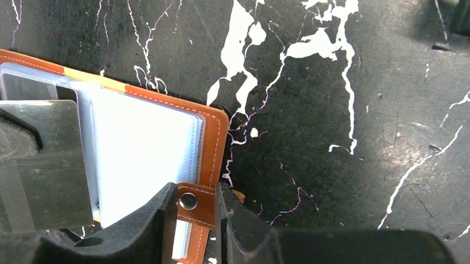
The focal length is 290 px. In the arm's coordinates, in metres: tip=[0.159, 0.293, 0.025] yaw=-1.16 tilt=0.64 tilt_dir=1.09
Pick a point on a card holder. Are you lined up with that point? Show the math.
Card holder: pixel (198, 217)
Where the gripper would land, going straight down: (196, 187)
Offset right in the image: about 0.002 m
Offset up in the image: about -0.016 m
Image right, in the arm's axes = (cos(yaw), sin(yaw)) = (cos(-1.16), sin(-1.16)) = (0.399, -0.917)
Image up, in the arm's axes = (-sin(yaw), cos(yaw)) = (0.917, 0.399)
Move = offset right * image right + offset up * image up = 0.002 * (0.399, -0.917) + (-0.016) * (0.917, 0.399) = (-0.014, -0.008) m
New position = tip + move = (0.159, 0.293) + (-0.014, -0.008) = (0.145, 0.285) m
Length of the move = sqrt((-0.014)^2 + (-0.008)^2) = 0.016 m
Lined up (within 0.02 m)? 0.016 < 0.02, so yes
